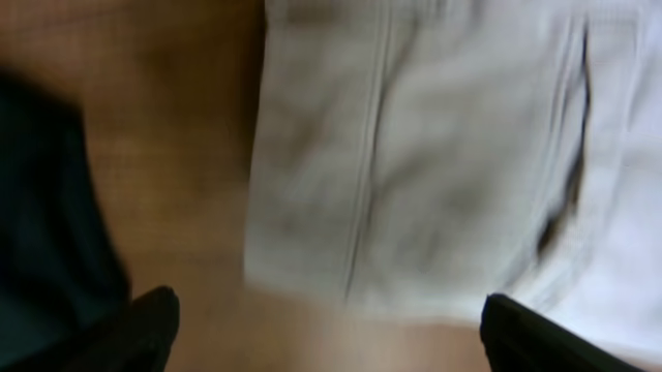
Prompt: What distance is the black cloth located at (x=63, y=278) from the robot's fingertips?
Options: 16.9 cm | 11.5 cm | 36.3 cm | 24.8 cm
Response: 16.9 cm

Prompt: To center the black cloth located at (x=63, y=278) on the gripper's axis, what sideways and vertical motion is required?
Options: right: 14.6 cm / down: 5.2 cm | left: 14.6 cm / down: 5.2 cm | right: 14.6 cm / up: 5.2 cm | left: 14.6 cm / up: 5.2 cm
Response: left: 14.6 cm / down: 5.2 cm

